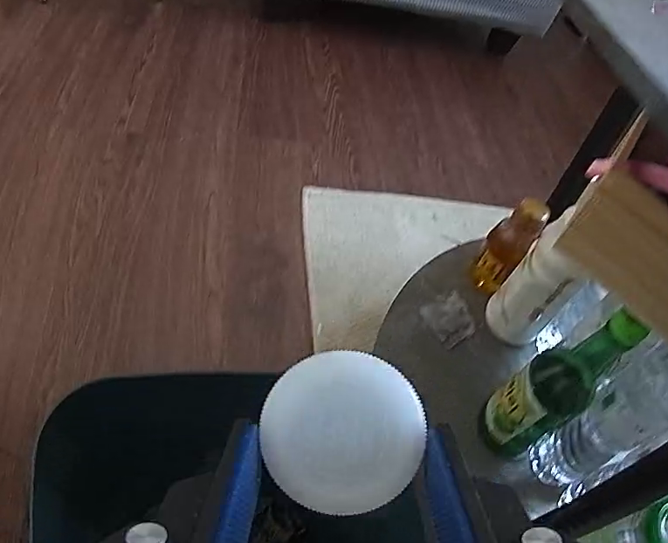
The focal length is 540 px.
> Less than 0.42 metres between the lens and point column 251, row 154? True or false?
False
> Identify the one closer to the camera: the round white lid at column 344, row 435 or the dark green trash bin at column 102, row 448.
round white lid
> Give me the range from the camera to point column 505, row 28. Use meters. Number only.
1.103
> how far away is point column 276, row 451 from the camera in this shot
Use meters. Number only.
0.114
